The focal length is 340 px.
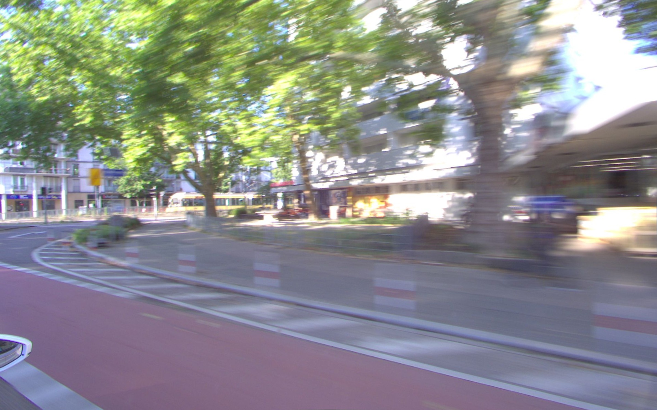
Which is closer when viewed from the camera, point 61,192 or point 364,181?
point 364,181

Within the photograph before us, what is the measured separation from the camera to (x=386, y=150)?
2852 cm

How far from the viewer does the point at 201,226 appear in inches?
746

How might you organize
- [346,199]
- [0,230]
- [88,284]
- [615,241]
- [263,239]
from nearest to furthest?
[88,284], [615,241], [263,239], [0,230], [346,199]

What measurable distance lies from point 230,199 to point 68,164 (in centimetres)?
3094

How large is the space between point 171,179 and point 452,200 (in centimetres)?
6475

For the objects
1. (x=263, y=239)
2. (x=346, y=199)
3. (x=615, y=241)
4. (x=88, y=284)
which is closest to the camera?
(x=88, y=284)

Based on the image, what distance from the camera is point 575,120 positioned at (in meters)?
8.05

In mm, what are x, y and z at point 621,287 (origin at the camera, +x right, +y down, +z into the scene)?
(4991, 1249, 5723)

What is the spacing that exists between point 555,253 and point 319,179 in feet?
98.0

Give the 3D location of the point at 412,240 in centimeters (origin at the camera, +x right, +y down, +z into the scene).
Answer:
(249, 83, 995)

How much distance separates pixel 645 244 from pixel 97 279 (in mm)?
11933

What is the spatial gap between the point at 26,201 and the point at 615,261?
82.3m

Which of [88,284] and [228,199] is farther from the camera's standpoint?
[228,199]

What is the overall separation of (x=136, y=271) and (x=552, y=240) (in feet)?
29.4

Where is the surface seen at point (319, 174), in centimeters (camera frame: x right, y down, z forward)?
(-95, -362, 3410)

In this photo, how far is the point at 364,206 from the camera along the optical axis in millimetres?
29255

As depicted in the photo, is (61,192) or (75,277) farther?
(61,192)

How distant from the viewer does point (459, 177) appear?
20874 mm

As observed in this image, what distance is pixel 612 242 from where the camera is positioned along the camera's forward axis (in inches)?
326

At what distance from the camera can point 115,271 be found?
8.25 m

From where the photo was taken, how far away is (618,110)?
6.01 metres

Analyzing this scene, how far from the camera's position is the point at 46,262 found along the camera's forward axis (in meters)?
9.48
